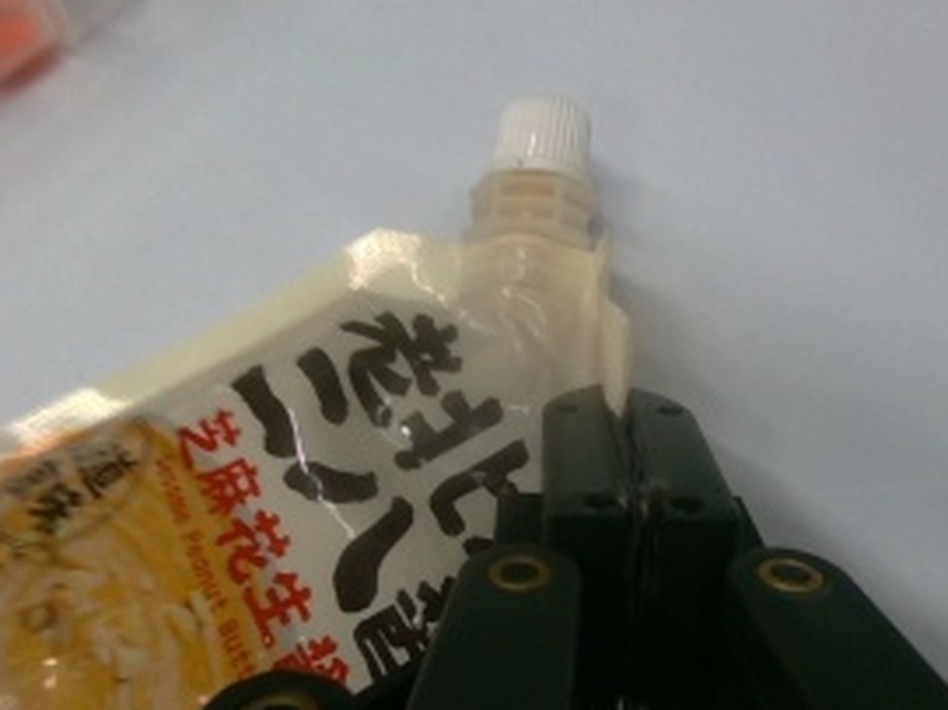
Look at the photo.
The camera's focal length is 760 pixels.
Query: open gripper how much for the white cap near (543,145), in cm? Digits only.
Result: 1.6
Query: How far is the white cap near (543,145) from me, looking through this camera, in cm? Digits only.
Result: 13.1
